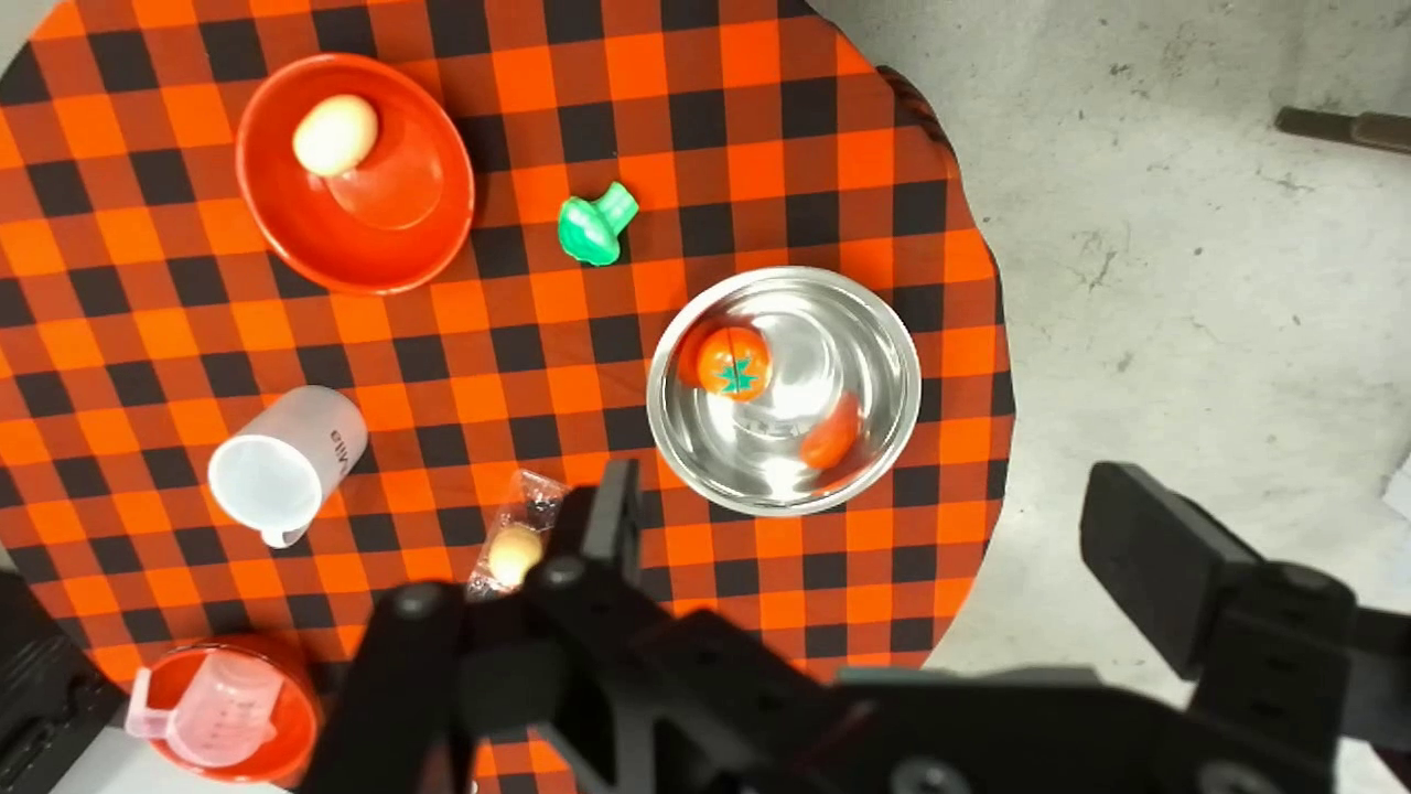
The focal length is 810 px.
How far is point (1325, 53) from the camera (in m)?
1.244
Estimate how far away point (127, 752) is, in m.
1.473
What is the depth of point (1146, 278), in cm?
140.3
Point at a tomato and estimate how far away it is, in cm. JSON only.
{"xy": [733, 363], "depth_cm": 62.0}
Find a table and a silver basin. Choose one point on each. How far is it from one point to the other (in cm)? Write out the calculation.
Table: at (530, 374), depth ≈ 66.8 cm
Silver basin: at (809, 332), depth ≈ 64.1 cm
Offset across the image ≈ 22.9 cm
Depth offset = 66.8 - 64.1 = 2.7 cm
Straight-line distance = √(offset across the image² + depth offset²) = √(22.9² + 2.7²) = 23.1 cm
